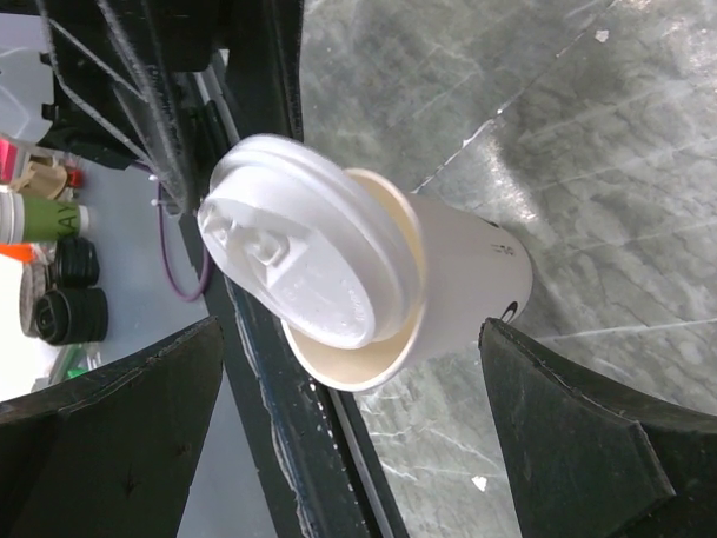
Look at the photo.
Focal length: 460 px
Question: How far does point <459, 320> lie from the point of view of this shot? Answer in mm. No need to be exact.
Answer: 184 millimeters

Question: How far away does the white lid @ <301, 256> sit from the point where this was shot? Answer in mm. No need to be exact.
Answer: 143 millimeters

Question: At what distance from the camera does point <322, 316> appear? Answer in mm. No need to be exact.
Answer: 153 millimeters

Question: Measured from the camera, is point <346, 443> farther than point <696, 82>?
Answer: yes

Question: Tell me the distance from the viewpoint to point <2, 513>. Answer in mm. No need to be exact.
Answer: 63 millimeters

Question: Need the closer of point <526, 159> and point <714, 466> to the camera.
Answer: point <714, 466>

